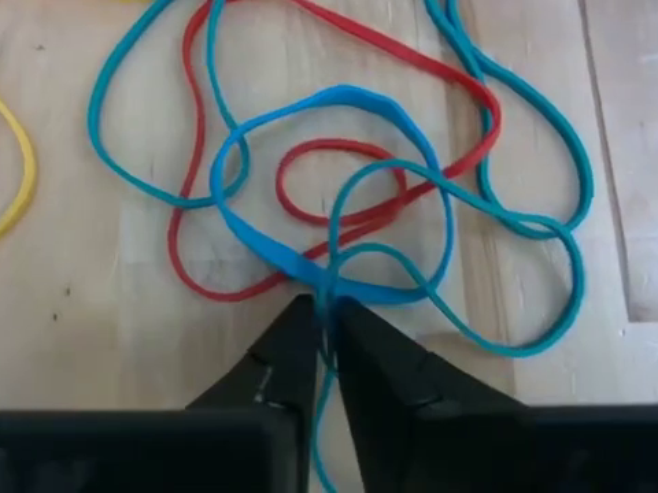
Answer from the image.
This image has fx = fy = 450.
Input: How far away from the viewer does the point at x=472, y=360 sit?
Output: 11.5 centimeters
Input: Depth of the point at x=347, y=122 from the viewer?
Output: 12.0 centimeters
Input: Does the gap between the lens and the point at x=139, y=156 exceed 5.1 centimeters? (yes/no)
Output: yes
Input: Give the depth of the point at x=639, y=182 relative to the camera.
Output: 13.0 centimeters
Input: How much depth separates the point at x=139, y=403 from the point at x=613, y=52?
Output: 3.4 centimeters
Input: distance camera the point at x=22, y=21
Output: 11.1 centimeters
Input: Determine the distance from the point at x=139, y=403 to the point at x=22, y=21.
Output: 10.4 centimeters
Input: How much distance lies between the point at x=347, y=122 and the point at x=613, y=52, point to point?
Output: 8.3 centimeters
